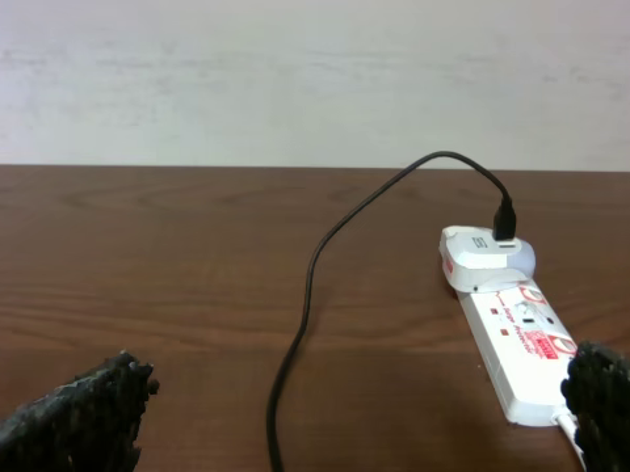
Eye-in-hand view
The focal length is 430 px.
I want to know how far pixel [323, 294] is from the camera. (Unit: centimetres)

about 37.7 centimetres

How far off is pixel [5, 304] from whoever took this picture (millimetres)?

about 377 millimetres

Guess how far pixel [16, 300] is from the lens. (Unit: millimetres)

about 381 millimetres

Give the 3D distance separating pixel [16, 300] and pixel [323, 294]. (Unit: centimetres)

about 26.4 centimetres

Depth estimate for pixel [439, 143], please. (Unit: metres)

about 0.590 metres

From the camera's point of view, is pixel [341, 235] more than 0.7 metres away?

nope

